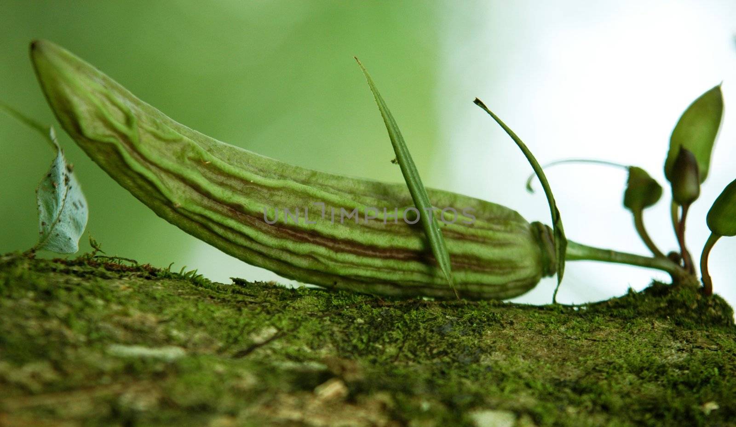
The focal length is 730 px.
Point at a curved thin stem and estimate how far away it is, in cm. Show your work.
Location: (623, 258)
Edges: (568, 249), (687, 273)
Size in pixels = sqrt((687 - 568)^2 + (273 - 249)^2) = 121 px
Physical size ≈ 2.9 cm
Distance = focal length * physical size / size in pixels = 730 * 2.9 / 121 = 17.5 cm
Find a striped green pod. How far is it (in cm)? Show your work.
Location: (270, 185)
Edges: (38, 78), (531, 287)
Size in pixels = sqrt((531 - 38)^2 + (287 - 78)^2) = 535 px
Physical size ≈ 11.4 cm
Distance = focal length * physical size / size in pixels = 730 * 11.4 / 535 = 15.6 cm
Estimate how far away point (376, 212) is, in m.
0.16
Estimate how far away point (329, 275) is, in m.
0.16
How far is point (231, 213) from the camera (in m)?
0.15
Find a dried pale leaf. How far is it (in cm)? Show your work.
Location: (60, 208)
Edges: (57, 145), (61, 253)
Size in pixels = sqrt((61 - 57)^2 + (253 - 145)^2) = 108 px
Physical size ≈ 2.1 cm
Distance = focal length * physical size / size in pixels = 730 * 2.1 / 108 = 14.2 cm
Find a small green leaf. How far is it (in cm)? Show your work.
Location: (413, 184)
Edges: (355, 58), (457, 294)
Size in pixels = sqrt((457 - 355)^2 + (294 - 58)^2) = 257 px
Physical size ≈ 5.5 cm
Distance = focal length * physical size / size in pixels = 730 * 5.5 / 257 = 15.6 cm
